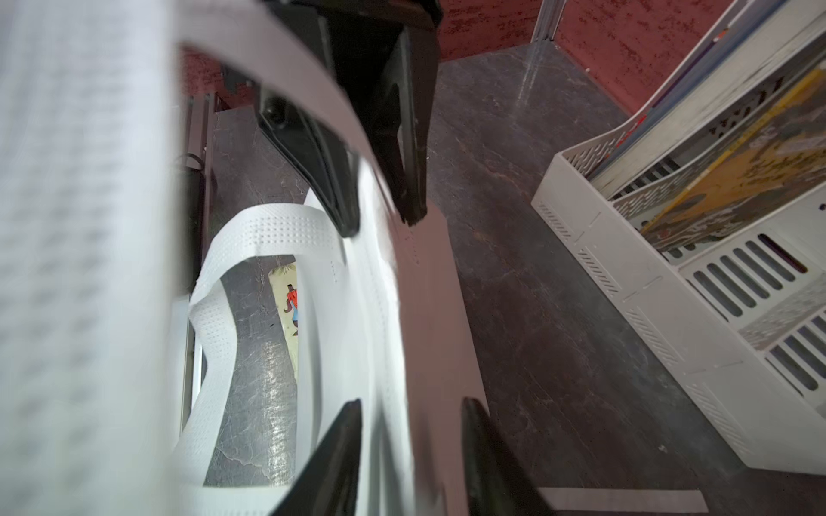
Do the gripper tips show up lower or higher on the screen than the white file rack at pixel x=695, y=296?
lower

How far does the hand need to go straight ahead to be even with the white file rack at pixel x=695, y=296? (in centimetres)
about 15.2 centimetres

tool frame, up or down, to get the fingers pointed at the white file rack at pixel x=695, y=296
down

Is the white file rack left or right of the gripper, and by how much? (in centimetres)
25.3 centimetres right

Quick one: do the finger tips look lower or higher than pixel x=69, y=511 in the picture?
higher

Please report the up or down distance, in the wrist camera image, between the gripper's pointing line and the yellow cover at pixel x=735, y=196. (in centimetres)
0.8 centimetres up

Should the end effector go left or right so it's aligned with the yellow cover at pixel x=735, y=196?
right

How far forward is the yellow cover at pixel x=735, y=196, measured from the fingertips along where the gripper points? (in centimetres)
about 21.6 centimetres

